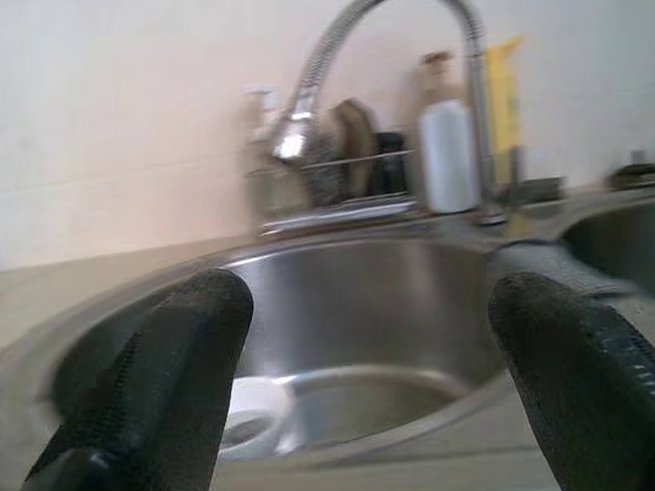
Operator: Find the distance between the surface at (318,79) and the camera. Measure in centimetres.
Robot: 37.7
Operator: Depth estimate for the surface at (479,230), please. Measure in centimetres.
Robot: 49.1
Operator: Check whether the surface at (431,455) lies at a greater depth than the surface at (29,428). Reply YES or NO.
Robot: NO.
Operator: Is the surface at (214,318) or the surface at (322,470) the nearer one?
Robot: surface at (214,318)
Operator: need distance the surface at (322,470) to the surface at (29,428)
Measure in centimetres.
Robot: 17.4
